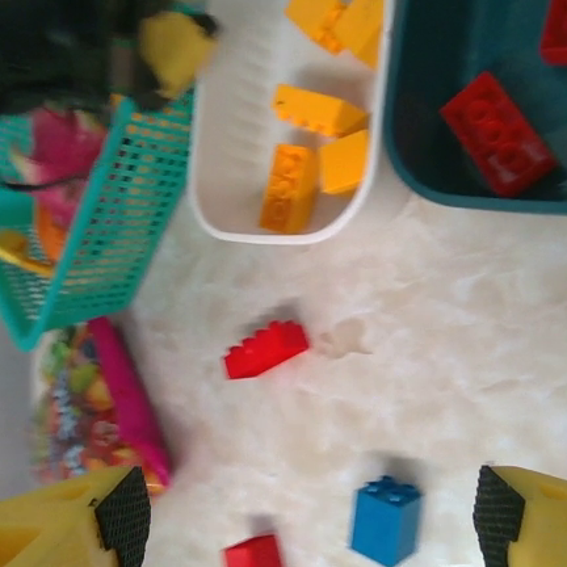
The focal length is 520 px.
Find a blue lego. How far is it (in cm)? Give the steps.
Pixel: (386, 519)
Endpoints: (380, 564), (391, 477)
Size in the image = √((391 − 380)² + (564 − 477)²) = 88 px
Physical size ≈ 5.1 cm
Distance = focal length × physical size / size in the image = 520 × 5.1 / 88 = 30.1 cm
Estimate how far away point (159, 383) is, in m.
0.506
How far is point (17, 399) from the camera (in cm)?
72.1
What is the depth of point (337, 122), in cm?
34.1
